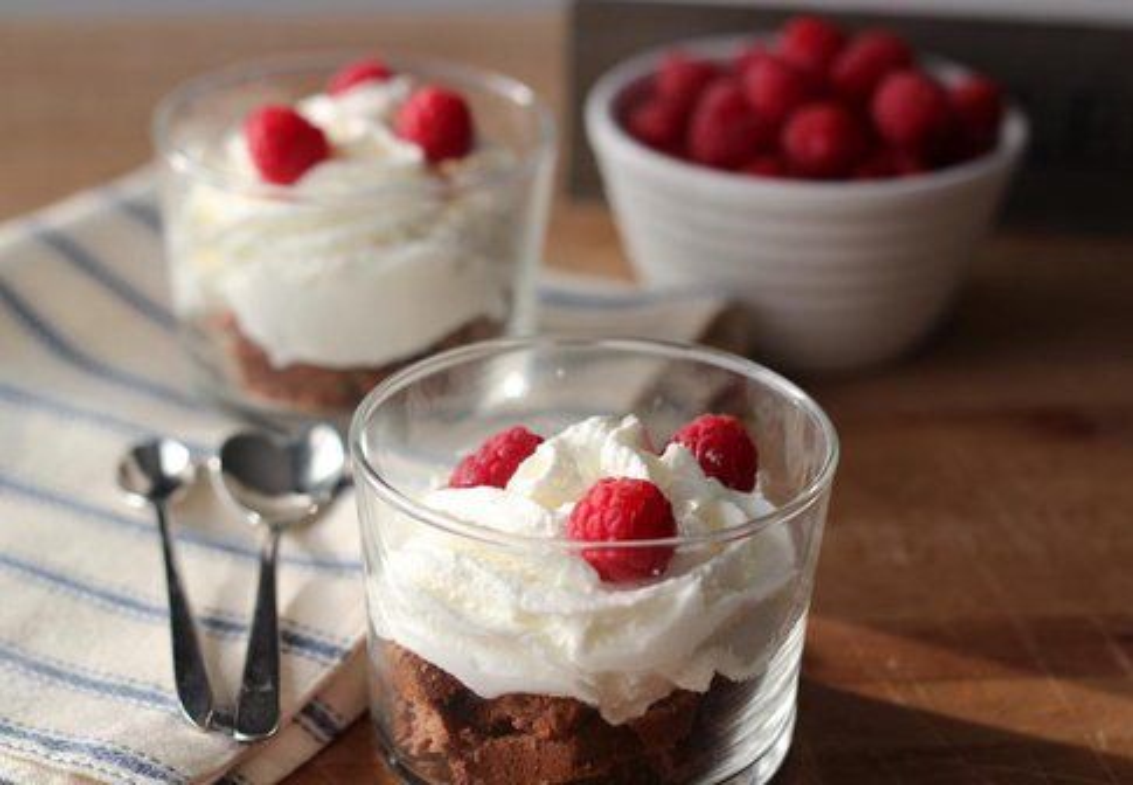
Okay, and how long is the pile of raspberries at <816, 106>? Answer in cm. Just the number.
9.1

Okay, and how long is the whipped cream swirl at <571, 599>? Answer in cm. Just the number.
7.8

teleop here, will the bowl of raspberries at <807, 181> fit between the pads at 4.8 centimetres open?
no

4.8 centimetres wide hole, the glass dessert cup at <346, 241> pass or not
no

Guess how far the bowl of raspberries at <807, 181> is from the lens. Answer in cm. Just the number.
65.1

